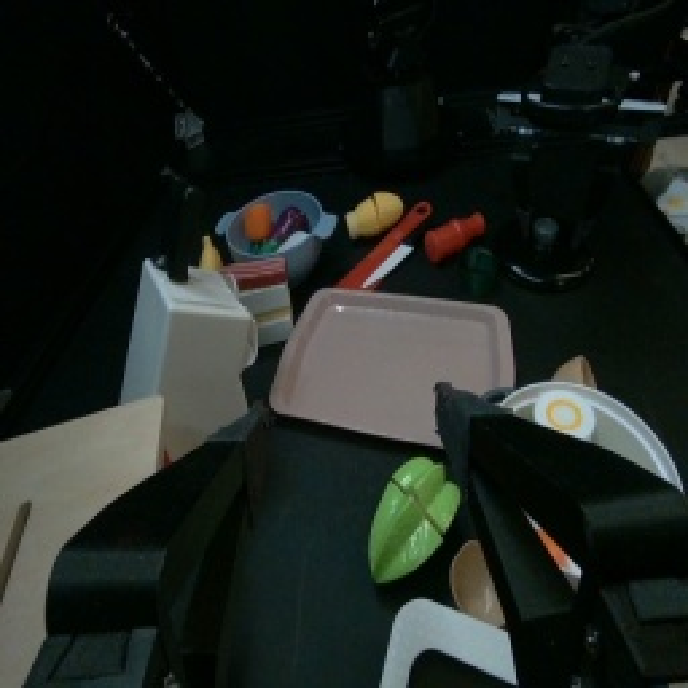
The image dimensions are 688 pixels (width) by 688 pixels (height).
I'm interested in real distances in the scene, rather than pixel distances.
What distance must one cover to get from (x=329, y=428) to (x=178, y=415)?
0.15 meters

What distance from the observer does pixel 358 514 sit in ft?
1.24

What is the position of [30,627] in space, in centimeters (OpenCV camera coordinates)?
(-18.1, 12.1, 24.0)

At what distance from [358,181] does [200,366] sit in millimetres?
476

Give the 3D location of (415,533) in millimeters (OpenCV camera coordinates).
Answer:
(53, 106, 320)

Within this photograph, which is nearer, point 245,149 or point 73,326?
point 73,326

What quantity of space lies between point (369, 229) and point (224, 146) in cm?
45.1

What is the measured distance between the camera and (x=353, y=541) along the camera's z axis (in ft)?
1.19

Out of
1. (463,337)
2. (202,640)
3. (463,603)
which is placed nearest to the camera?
(202,640)

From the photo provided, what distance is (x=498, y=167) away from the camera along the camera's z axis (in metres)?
0.71

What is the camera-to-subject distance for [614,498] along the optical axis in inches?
2.06

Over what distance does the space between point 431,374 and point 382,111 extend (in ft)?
1.25

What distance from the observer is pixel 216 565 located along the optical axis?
0.09m

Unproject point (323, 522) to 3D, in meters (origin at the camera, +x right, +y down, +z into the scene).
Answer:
(-0.019, 0.118, 0.378)

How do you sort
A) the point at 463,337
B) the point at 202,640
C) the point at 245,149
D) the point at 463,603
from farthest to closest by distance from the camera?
1. the point at 245,149
2. the point at 463,337
3. the point at 463,603
4. the point at 202,640

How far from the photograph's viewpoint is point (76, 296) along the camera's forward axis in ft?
2.10

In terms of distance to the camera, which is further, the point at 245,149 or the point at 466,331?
the point at 245,149

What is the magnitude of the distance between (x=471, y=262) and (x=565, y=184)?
0.13 m

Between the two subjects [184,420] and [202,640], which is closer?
[202,640]

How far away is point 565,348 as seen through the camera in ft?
1.52

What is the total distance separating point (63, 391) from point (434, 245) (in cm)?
50.6

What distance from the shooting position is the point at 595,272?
0.53 meters

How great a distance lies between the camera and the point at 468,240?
579mm
